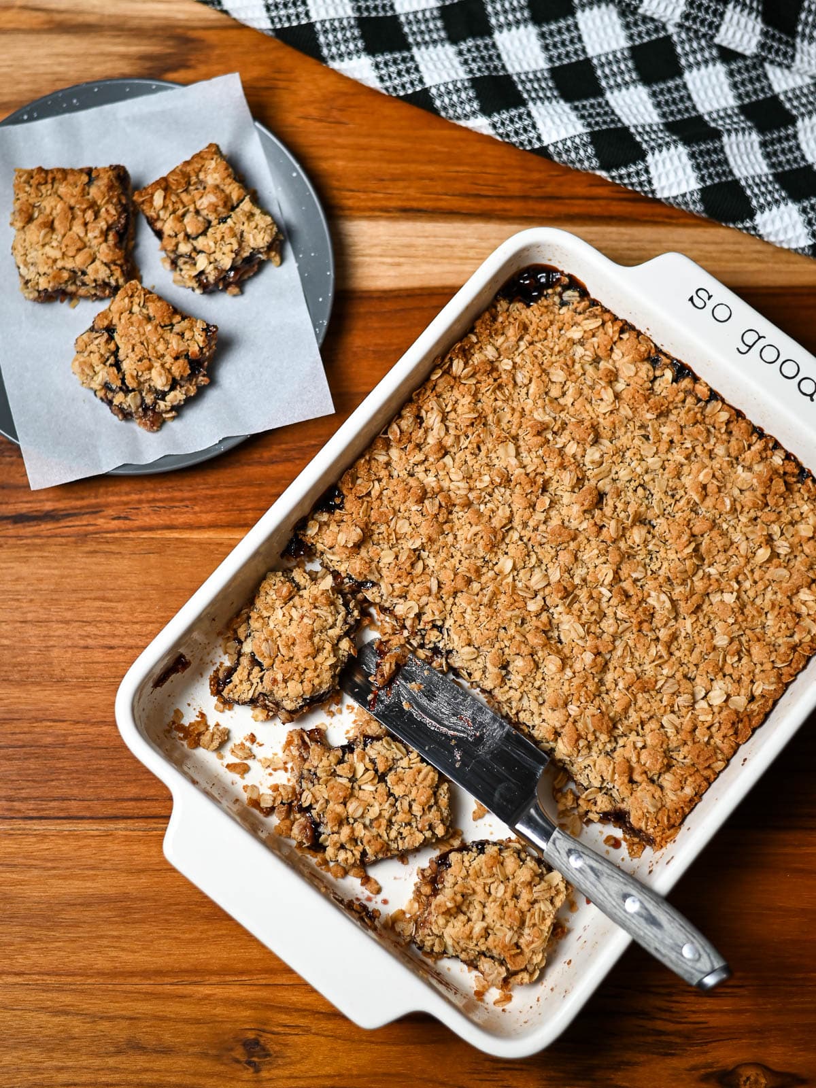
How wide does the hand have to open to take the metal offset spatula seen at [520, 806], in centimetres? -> 3.5 cm.
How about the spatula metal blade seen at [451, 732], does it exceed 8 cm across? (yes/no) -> No.
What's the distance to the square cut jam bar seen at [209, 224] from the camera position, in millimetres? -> 644 mm.
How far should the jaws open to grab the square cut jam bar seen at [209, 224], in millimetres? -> 56 mm.
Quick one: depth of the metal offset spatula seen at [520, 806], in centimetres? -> 57.8 cm.
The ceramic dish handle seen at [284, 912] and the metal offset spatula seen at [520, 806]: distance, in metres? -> 0.115 m.
